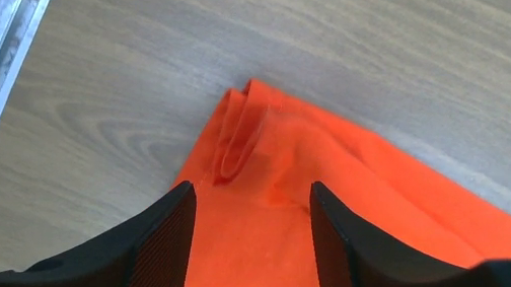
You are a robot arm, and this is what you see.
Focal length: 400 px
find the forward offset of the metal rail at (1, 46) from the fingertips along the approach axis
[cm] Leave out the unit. 9.4
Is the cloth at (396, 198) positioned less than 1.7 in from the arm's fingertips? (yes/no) no
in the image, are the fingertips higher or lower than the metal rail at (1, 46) lower
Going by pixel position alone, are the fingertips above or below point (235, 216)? above
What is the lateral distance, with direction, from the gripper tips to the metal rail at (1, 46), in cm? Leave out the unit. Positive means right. -13.8
